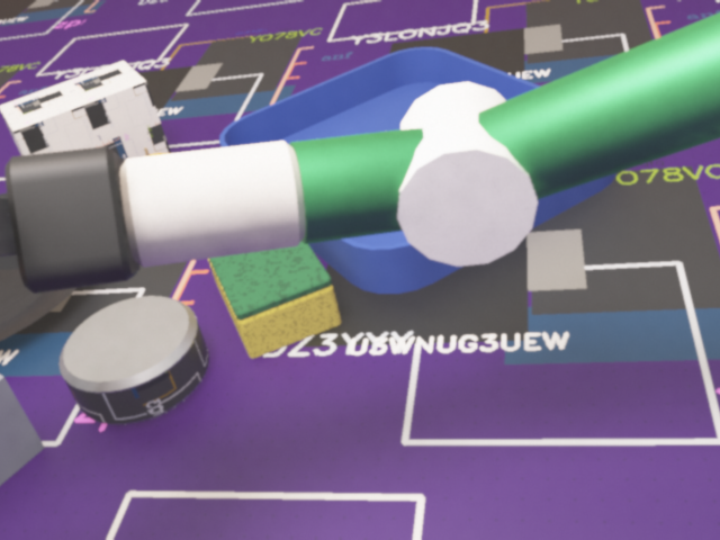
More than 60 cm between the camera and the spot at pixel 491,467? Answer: nope
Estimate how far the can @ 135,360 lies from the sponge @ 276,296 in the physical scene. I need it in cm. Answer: 9.0
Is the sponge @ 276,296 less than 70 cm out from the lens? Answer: yep
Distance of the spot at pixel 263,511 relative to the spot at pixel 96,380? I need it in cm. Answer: 12.8
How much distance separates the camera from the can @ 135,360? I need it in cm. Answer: 48.8
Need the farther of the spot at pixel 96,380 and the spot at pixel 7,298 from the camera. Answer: spot at pixel 7,298
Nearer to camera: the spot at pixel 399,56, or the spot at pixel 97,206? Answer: spot at pixel 97,206
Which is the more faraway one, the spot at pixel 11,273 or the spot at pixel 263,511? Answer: spot at pixel 11,273
